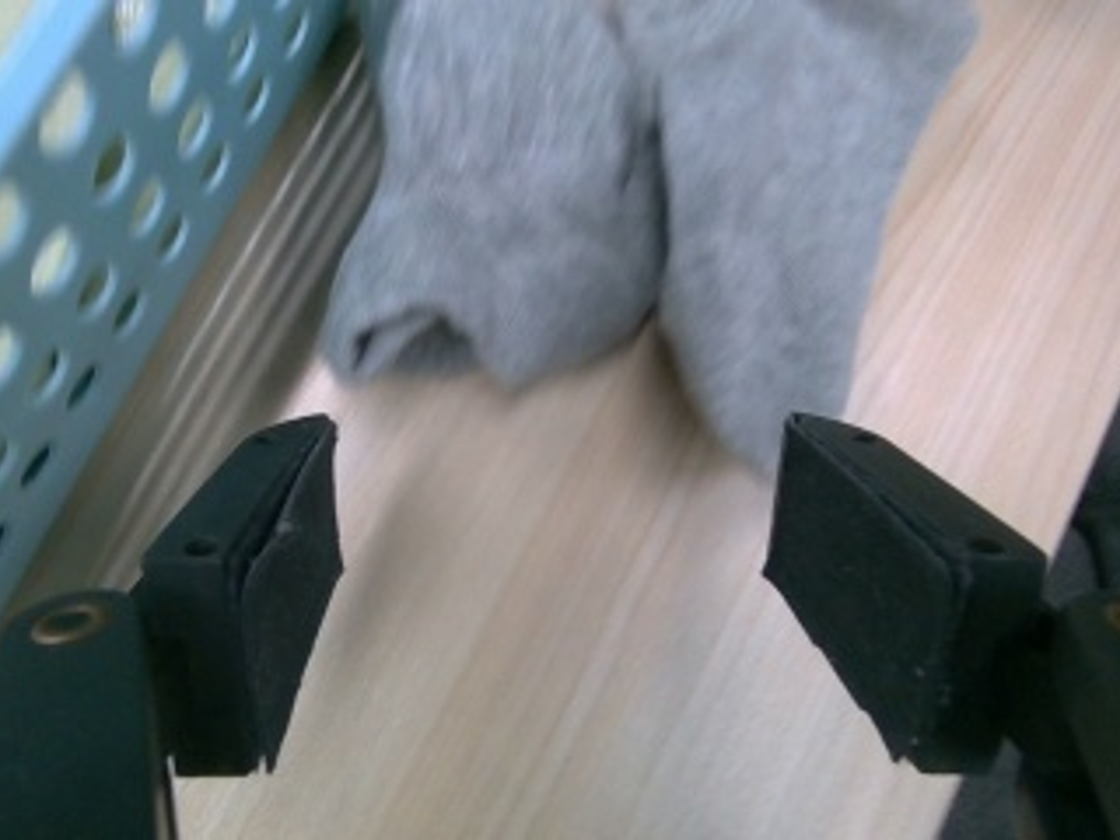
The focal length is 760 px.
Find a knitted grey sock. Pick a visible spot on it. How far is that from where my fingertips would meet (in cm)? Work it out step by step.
Where the fingertips would meet: at (548, 470), depth ≈ 11.4 cm
Knitted grey sock: at (502, 267), depth ≈ 13.7 cm
Forward = object depth - fingertip depth = 13.7 - 11.4 = 2.3 cm
Right of the fingertips ≈ -0.6 cm
Down from the fingertips ≈ -3.5 cm
Distance = sqrt(forward^2 + right^2 + down^2) = sqrt(2.3^2 + (-0.6)^2 + (-3.5)^2) = 4.2 cm
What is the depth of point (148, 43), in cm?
9.4
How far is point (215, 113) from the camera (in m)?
0.124
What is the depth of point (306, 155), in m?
0.161
